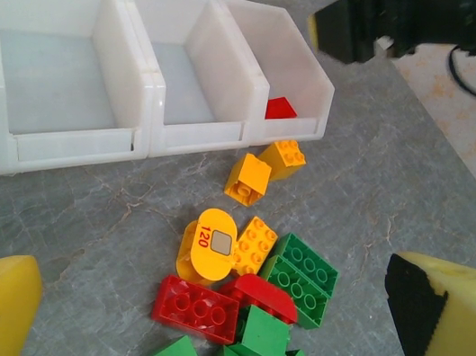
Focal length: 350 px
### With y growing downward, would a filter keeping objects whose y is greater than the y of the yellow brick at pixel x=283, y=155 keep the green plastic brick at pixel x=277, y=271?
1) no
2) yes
2

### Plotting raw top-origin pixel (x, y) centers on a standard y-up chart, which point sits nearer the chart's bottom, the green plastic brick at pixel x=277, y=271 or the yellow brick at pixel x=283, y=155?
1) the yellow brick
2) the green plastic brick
1

